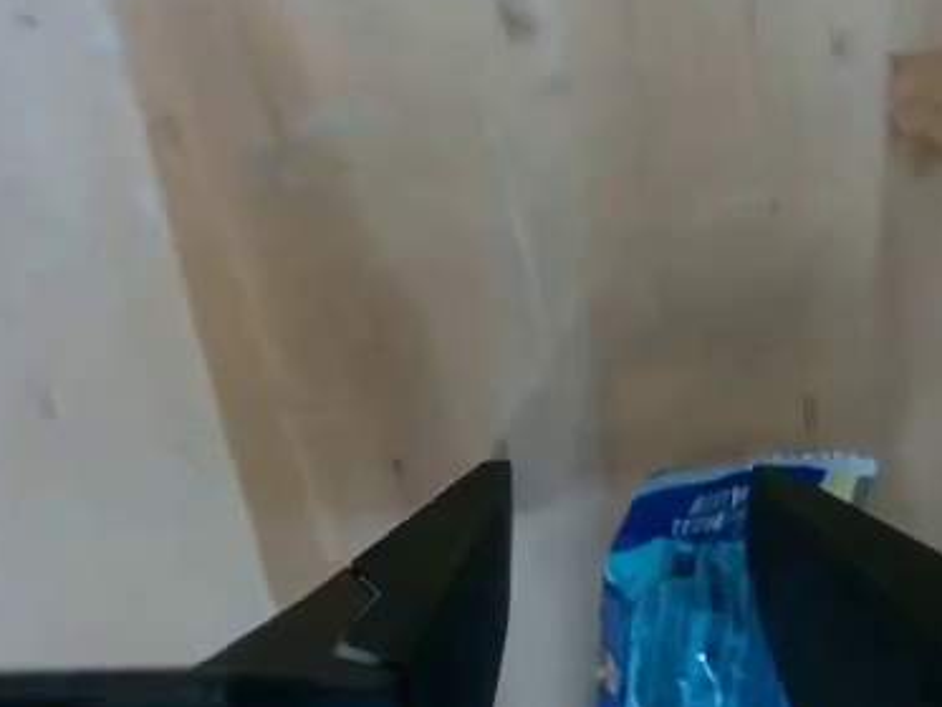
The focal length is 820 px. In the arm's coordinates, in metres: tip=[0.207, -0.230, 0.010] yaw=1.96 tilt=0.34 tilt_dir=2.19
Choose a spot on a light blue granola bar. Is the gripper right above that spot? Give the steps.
Light blue granola bar: pixel (695, 635)
Going straight down, the gripper lands at: (633, 498)
Gap right in the picture ≈ 0.004 m
Gap up in the picture ≈ -0.015 m
Picture right, in the arm's axes = (cos(yaw), sin(yaw)) = (cos(1.96), sin(1.96)) = (-0.379, 0.925)
Picture up, in the arm's axes = (-sin(yaw), cos(yaw)) = (-0.925, -0.379)
Move = gap right × picture right + gap up × picture up = 0.004 × (-0.379, 0.925) + (-0.015) × (-0.925, -0.379) = (0.012, 0.009) m
New position = tip + move = (0.207, -0.230) + (0.012, 0.009) = (0.219, -0.221) m
Distance to move = √(0.012² + 0.009²) = 0.015 m
Lined up (within 0.02 m)? 0.015 < 0.02, so yes
